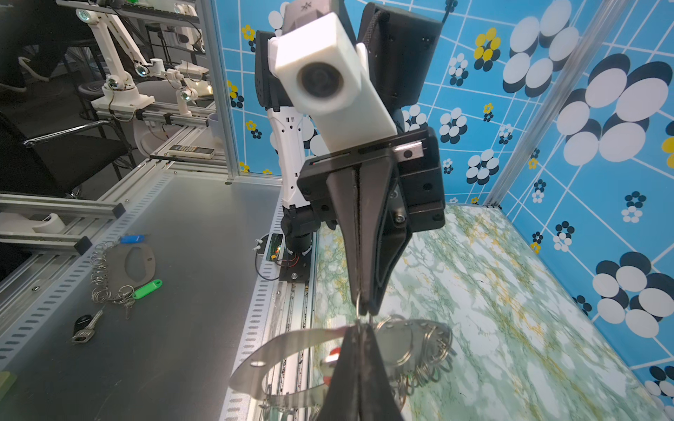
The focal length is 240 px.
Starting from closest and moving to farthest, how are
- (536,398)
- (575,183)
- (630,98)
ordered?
(536,398) → (630,98) → (575,183)

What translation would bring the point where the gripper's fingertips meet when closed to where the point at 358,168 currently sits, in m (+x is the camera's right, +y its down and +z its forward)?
(0.003, -0.072, 0.057)

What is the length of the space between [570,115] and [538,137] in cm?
10.2

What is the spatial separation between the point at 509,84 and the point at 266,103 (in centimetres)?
73.7

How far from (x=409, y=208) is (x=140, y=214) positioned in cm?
75.4

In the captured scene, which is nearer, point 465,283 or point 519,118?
point 465,283

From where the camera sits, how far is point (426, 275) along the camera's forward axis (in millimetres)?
632

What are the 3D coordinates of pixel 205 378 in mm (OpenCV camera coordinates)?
(-253, 273, 394)

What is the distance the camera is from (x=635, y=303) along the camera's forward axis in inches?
21.95

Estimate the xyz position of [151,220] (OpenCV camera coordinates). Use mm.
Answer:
(-531, 40, 611)

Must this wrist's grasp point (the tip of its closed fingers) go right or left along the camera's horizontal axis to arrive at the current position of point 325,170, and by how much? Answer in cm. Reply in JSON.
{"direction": "left", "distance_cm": 1.9}

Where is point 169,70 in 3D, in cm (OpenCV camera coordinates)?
(-75.7, -50.6, 95.3)

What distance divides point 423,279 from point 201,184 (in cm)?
72.2

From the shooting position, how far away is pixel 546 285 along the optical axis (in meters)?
0.68

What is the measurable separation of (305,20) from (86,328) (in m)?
0.61

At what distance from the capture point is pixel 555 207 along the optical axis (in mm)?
762

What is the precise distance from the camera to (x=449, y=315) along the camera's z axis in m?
0.55

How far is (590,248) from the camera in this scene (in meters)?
0.66

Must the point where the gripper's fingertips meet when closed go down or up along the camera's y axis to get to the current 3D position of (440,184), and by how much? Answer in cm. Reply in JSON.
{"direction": "up", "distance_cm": 6.3}

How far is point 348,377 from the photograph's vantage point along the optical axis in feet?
0.22

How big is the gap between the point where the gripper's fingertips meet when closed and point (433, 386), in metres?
0.46

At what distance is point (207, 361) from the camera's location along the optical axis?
41.2cm

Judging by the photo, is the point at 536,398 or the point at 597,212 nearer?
the point at 536,398

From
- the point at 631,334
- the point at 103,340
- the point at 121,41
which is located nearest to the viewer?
the point at 103,340

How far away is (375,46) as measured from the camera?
17.7cm

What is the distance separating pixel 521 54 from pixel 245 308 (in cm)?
96.3

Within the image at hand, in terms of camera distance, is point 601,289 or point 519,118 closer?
point 601,289
